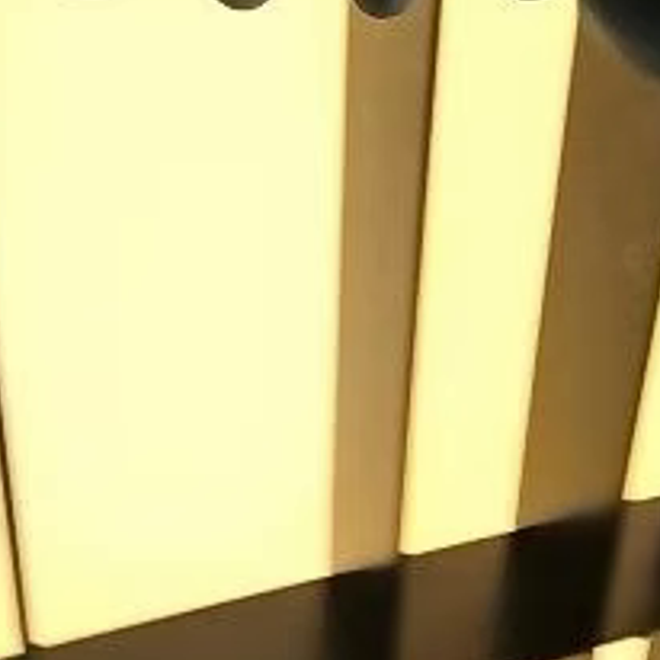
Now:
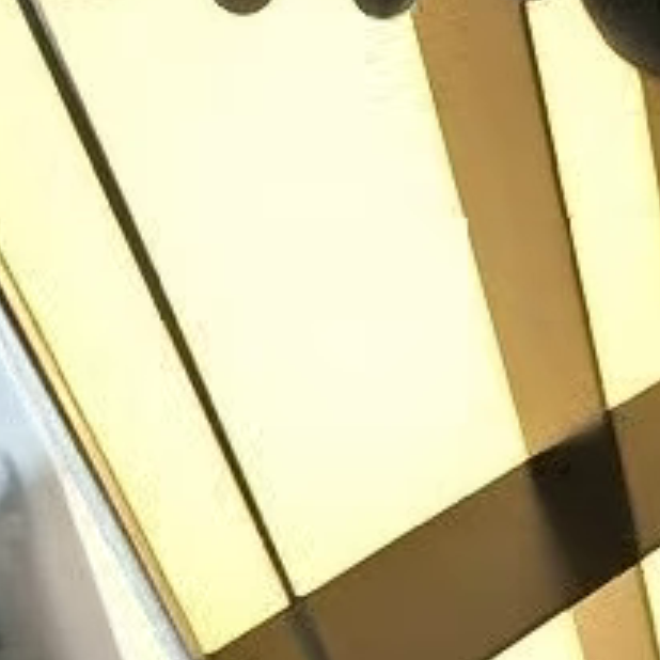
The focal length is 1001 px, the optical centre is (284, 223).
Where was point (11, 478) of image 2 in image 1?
out of view
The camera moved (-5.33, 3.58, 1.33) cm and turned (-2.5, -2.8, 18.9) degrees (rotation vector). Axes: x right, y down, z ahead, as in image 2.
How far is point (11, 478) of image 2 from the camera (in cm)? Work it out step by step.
Match in image 1: out of view, so can't triangulate
Estimated depth ≈ 41.9 cm
